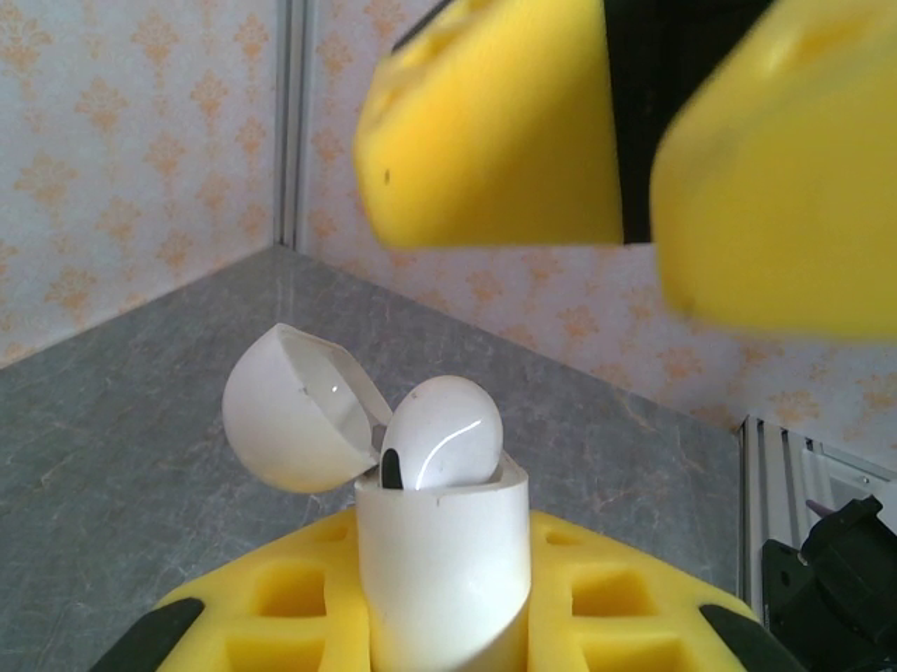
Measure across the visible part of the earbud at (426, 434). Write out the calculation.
Real size ~ 1.5 cm
Edges: (383, 440), (501, 424)
Size in the image = sqrt((501 - 383)**2 + (440 - 424)**2) = 119 px
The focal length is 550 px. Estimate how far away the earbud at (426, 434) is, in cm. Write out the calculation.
Depth = focal length * real size / size in the image = 550 * 1.5 / 119 = 6.9 cm
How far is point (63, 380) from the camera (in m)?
0.538
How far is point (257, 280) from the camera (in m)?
0.756
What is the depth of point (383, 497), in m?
0.060
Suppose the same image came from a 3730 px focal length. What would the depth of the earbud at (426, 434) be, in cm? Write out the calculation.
Depth = focal length * real size / size in the image = 3730 * 1.5 / 119 = 47.0 cm
